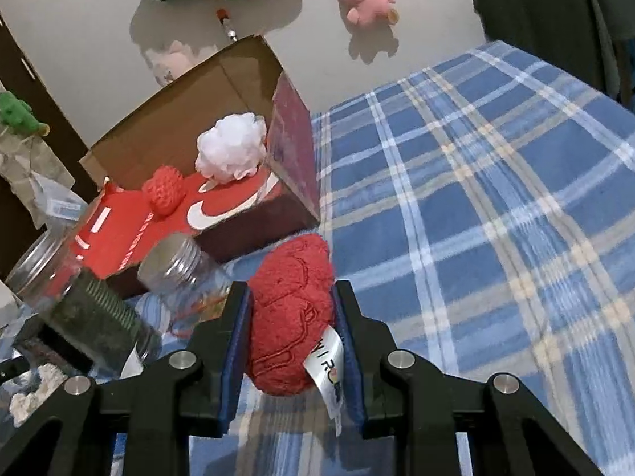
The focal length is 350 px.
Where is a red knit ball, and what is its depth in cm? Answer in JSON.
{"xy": [166, 190], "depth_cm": 43.8}
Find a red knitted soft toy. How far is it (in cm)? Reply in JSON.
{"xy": [292, 282], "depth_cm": 11.9}
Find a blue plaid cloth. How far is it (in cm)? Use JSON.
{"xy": [505, 215], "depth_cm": 17.6}
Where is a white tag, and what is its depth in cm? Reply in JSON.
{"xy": [324, 362], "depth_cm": 9.4}
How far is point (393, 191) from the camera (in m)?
0.258
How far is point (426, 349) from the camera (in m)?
0.146
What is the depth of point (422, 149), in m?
0.280
